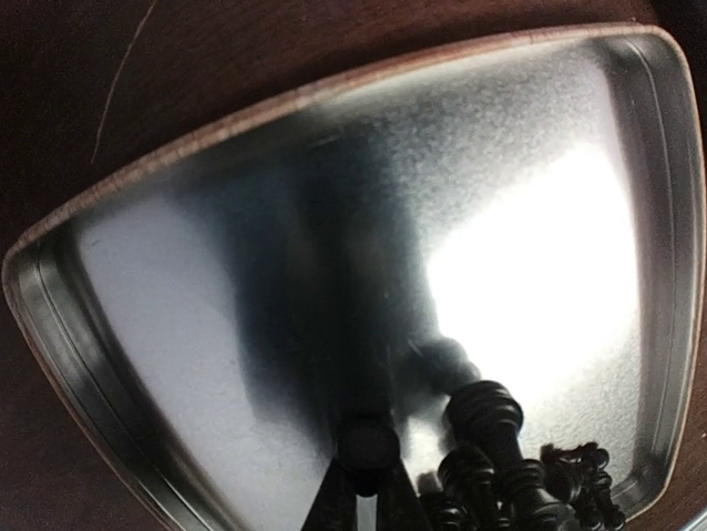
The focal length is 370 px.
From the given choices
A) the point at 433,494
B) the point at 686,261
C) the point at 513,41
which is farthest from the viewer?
the point at 433,494

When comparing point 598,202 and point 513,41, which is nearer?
point 513,41

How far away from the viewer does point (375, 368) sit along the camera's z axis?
86 mm

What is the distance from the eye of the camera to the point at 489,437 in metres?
0.077

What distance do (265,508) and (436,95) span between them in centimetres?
12.3

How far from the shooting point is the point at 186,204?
7.3 cm

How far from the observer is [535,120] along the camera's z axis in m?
0.071

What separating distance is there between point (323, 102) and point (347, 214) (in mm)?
23

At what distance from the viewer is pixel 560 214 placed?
0.252 feet

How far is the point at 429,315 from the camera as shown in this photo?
0.082m

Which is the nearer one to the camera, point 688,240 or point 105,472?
point 688,240

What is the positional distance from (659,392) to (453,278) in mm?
92

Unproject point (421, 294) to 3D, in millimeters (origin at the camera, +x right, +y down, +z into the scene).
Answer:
(15, 6, 81)

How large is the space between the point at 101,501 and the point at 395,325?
0.425 ft

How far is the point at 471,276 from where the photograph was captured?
8.0cm

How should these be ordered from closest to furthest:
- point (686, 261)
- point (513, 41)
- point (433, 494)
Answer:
point (513, 41) → point (686, 261) → point (433, 494)

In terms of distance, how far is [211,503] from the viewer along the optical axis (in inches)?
3.82

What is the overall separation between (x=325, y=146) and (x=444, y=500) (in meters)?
0.098

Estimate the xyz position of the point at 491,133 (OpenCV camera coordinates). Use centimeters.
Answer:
(2.9, -2.8, 7.1)

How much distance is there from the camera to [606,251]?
8.0cm

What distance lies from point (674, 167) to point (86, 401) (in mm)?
164

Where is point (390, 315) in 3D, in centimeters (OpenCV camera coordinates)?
(0.8, 1.1, 8.2)

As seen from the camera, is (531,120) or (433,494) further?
(433,494)
